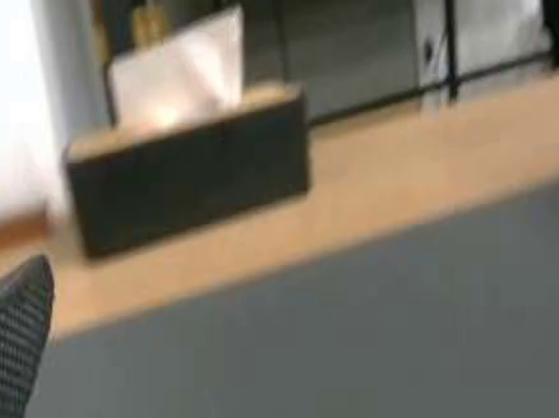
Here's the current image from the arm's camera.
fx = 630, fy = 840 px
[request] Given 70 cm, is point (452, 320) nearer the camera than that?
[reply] Yes
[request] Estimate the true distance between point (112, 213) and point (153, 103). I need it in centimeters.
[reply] It comes to 8.6 cm.
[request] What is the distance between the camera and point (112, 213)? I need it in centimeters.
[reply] 57.8 cm, roughly.
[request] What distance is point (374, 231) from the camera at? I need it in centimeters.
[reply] Looks like 52.7 cm.
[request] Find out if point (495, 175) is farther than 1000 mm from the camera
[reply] No
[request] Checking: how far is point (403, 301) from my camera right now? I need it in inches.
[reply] I'd estimate 17.0 in.
